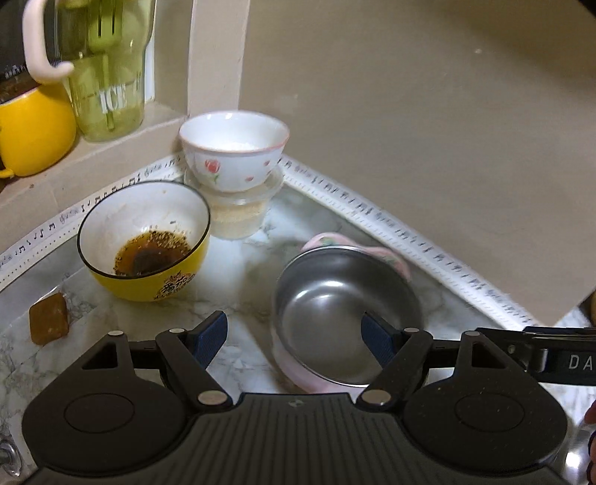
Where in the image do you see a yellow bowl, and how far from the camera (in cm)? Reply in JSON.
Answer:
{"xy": [145, 239], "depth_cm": 27.5}

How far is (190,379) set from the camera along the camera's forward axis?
6.5cm

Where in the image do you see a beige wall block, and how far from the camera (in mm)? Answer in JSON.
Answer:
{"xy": [428, 131], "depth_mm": 210}

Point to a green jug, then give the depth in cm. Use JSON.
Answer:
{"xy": [104, 63], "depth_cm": 17.8}

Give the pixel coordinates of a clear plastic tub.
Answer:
(238, 216)

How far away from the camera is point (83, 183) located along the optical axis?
8.57 inches

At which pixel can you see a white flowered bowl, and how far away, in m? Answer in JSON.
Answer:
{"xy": [235, 153], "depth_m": 0.223}

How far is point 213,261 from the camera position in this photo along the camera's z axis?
297 mm

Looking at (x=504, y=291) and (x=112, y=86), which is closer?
(x=112, y=86)

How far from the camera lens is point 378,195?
0.921 feet

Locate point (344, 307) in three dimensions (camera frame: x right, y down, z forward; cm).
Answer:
(4.4, 5.3, 24.1)

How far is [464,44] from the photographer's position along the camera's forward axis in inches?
5.68

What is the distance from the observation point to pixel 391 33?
17.6 cm

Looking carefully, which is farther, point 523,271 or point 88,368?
point 523,271

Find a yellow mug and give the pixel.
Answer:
[34,131]

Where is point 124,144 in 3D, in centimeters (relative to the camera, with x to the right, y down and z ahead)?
(-17.8, -10.8, 23.8)

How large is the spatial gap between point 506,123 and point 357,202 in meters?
0.181

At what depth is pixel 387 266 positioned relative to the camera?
0.232 meters

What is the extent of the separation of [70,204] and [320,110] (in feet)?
0.918

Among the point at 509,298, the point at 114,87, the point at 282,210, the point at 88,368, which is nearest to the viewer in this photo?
the point at 88,368

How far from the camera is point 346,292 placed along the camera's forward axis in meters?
0.243

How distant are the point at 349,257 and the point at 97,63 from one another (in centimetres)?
30.7

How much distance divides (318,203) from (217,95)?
0.602ft
